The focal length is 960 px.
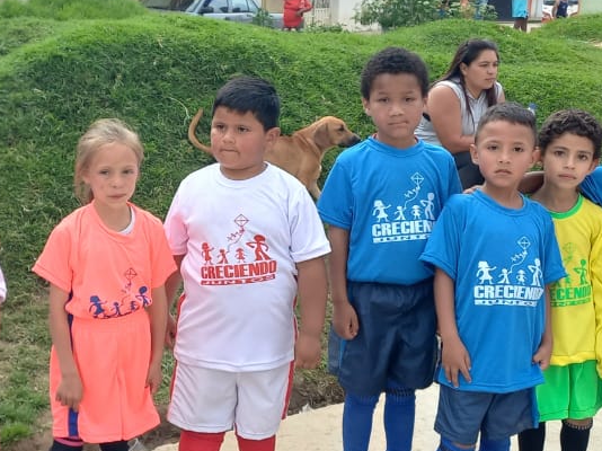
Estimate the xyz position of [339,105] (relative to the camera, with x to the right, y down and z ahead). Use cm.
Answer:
(29, -92, 740)

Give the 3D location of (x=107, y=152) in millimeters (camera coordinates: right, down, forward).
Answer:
(-579, -218, 2832)

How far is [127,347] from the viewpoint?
115 inches

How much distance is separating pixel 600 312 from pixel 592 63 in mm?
7921

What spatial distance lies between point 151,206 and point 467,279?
3.03m

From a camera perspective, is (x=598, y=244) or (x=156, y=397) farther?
(x=156, y=397)

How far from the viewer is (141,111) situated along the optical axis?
6489mm

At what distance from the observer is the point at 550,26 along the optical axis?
631 inches

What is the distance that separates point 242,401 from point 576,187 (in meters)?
1.40

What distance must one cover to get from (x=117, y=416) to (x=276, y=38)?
5.68 metres

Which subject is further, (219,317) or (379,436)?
(379,436)

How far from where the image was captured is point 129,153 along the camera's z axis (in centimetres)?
287

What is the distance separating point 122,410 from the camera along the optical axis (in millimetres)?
2903

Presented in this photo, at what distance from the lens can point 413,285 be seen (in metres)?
3.30

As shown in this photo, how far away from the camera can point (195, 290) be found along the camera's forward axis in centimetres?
310

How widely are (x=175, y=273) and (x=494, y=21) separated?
35.2 ft

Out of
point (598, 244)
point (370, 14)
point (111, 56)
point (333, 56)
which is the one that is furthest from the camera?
point (370, 14)

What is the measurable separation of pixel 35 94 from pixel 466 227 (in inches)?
155

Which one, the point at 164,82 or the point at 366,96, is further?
the point at 164,82

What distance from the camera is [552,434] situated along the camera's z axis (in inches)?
172

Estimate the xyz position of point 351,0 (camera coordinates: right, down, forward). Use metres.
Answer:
(1.38, -6.31, 26.97)

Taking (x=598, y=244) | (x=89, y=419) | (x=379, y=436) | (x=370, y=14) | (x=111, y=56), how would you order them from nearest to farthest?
(x=89, y=419) < (x=598, y=244) < (x=379, y=436) < (x=111, y=56) < (x=370, y=14)

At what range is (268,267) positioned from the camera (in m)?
3.11
